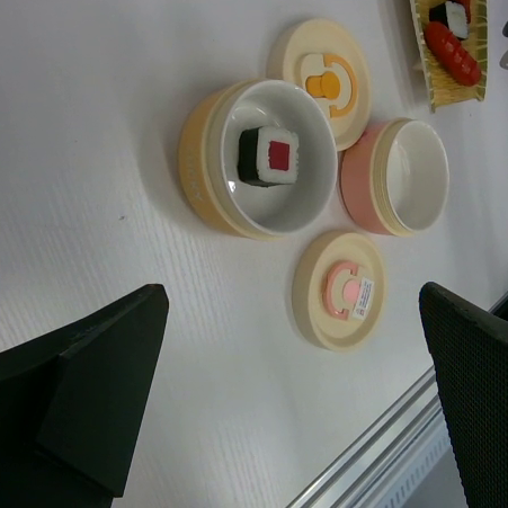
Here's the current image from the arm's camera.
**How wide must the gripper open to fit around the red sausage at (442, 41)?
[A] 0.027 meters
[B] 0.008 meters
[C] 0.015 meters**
[A] 0.027 meters

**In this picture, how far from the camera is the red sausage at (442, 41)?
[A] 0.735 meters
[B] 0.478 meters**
[B] 0.478 meters

